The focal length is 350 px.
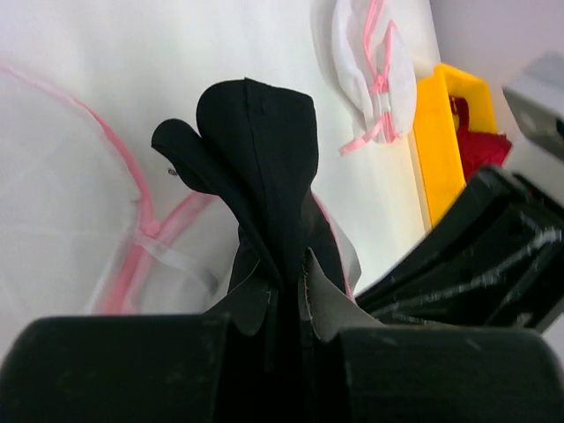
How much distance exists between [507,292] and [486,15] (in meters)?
0.684

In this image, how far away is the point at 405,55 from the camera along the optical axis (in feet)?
1.451

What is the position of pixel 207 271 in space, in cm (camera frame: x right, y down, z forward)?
(-6.0, 4.6, 26.3)

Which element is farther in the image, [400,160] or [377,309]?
[400,160]

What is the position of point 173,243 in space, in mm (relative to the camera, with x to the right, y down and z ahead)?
(-82, 23, 248)

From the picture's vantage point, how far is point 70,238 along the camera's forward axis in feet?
0.668

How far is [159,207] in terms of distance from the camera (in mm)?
244

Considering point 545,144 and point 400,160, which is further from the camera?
point 400,160

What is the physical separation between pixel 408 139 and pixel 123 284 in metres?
0.457

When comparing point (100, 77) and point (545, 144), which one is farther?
point (100, 77)

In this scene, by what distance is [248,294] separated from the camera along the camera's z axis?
0.092 m

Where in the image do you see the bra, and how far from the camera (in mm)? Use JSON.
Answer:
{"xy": [260, 151], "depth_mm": 122}

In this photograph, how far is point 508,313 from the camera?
0.173m

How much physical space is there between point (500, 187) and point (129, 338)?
0.190 m

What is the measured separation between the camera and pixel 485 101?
66.9 centimetres

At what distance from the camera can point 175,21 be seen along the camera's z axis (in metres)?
0.271

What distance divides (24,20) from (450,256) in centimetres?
27.4

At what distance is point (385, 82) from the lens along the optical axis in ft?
1.322
